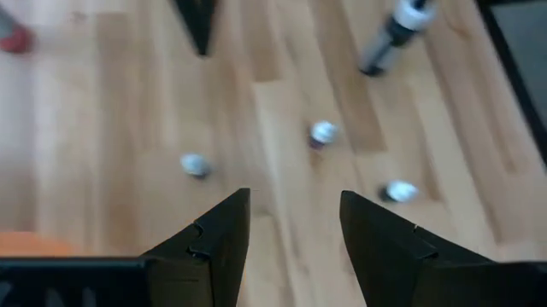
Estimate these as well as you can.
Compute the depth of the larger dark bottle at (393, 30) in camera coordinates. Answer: approximately 256 mm
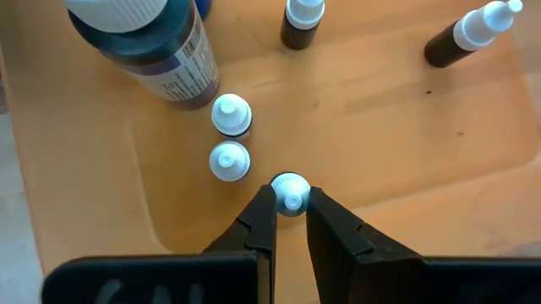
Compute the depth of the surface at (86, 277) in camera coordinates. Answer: approximately 35 mm
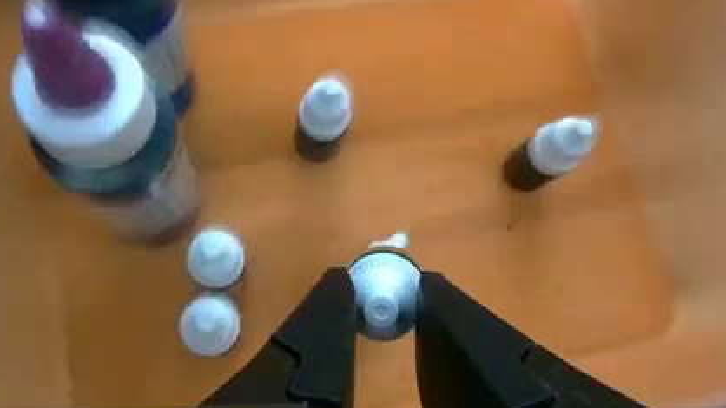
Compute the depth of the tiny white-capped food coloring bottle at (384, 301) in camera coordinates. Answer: approximately 98 mm
